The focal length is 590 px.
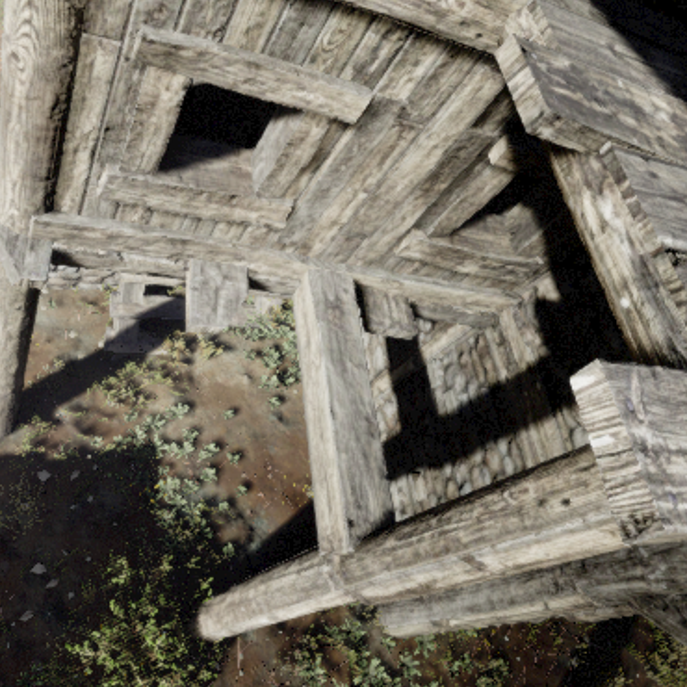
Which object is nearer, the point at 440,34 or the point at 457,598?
the point at 440,34

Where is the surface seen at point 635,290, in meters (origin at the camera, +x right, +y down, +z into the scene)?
(1.12, -0.22, 2.39)

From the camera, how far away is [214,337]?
29.1 feet

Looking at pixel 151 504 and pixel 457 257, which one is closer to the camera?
pixel 457 257

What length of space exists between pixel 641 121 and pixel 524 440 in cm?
367

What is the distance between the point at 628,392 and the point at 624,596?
155 inches

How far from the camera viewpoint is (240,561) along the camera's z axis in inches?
294

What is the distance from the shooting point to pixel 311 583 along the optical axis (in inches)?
179

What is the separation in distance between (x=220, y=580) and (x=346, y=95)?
19.6 ft

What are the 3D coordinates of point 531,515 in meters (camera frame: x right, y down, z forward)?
(0.84, 0.76, 2.86)

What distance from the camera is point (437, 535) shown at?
11.2ft

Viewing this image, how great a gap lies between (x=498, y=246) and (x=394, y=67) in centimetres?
231

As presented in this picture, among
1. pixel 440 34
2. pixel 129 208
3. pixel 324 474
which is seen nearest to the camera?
pixel 440 34

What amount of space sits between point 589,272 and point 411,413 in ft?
9.64

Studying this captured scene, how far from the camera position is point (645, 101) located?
2.82 m

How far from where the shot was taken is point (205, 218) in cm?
428

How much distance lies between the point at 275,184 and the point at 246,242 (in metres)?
0.78

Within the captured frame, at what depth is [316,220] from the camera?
14.9 ft

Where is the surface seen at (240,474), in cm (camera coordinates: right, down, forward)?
(-139, 170, 800)

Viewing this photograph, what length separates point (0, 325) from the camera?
507 centimetres

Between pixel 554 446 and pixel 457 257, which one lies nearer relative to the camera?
pixel 457 257

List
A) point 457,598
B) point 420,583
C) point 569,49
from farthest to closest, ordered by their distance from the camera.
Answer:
point 457,598 > point 420,583 > point 569,49

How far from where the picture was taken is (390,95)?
352 centimetres
